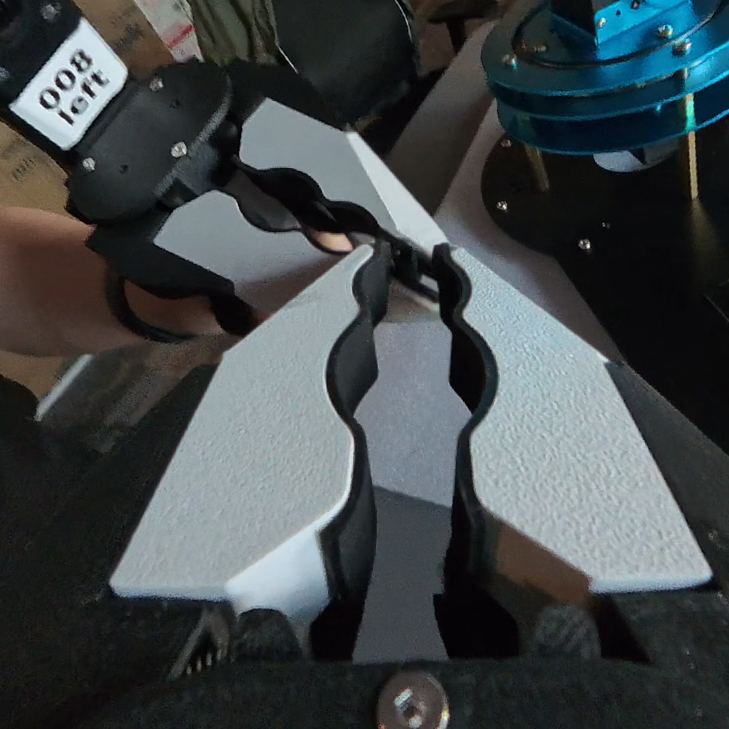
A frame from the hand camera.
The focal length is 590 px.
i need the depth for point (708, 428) Roughly 18.5 centimeters
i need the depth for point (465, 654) Roughly 19.1 centimeters
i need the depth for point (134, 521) Roughly 7.6 centimeters
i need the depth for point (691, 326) Roughly 20.7 centimeters
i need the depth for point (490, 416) Roughly 8.5 centimeters
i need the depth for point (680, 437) Roughly 7.9 centimeters
